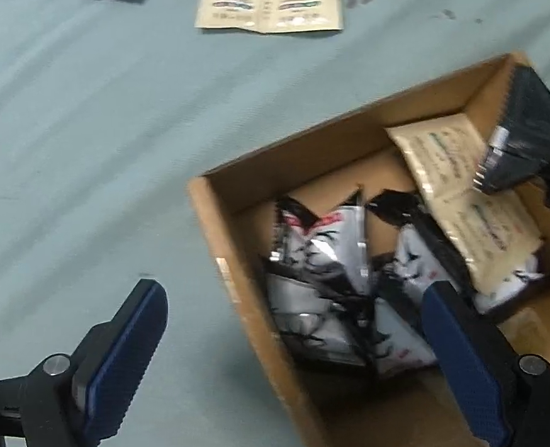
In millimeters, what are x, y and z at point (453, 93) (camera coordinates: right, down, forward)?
(92, -65, 178)

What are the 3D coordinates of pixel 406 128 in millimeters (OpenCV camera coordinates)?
(67, -48, 188)

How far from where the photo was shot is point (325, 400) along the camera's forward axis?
196mm

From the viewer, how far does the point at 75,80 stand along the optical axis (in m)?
0.233

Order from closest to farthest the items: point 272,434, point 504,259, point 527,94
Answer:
point 527,94 < point 504,259 < point 272,434

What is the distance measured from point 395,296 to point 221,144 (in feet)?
0.426

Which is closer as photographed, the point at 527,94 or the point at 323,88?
the point at 527,94

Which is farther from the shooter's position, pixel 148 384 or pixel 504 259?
pixel 148 384

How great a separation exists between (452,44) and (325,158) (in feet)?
0.458

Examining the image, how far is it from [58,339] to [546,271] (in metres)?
0.297

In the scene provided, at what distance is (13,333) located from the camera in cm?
21.2

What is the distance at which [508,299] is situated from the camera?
0.176 meters

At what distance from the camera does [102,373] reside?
0.249 ft

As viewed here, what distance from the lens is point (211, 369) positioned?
210 mm

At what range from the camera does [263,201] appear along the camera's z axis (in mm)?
213

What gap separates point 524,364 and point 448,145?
0.141m

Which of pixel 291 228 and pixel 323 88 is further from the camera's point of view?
pixel 323 88

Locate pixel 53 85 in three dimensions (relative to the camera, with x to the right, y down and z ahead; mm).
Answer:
(-160, -93, 233)

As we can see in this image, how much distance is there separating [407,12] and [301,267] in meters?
0.194

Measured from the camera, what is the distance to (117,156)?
22.6cm

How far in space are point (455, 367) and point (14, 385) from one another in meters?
0.107

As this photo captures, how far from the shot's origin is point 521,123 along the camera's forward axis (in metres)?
0.130

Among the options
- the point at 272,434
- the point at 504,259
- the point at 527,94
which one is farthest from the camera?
the point at 272,434
